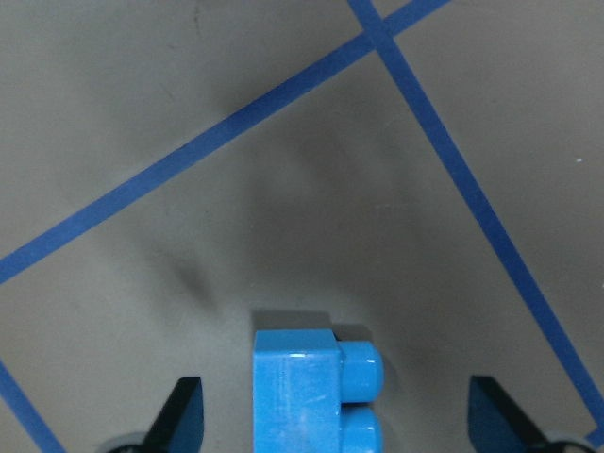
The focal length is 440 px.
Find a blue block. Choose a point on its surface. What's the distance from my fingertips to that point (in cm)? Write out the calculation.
Where the fingertips would meet: pixel (338, 385), depth ≈ 16.0 cm
Blue block: pixel (309, 373), depth ≈ 18.5 cm
Forward = object depth - fingertip depth = 18.5 - 16.0 = 2.5 cm
Right of the fingertips ≈ -1.0 cm
Down from the fingertips ≈ 0.4 cm
Straight-line distance = √(forward² + right² + down²) = √(2.5² + (-1.0)² + 0.4²) = 2.7 cm
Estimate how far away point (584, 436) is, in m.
0.228
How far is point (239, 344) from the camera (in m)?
0.214
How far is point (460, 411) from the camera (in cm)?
22.3
